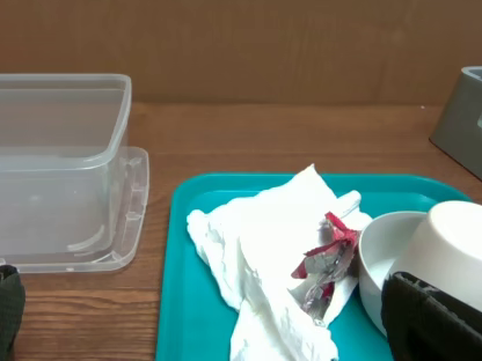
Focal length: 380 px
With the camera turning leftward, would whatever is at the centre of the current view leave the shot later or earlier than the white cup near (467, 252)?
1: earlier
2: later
2
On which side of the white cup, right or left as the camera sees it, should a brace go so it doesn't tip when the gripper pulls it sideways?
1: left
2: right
1
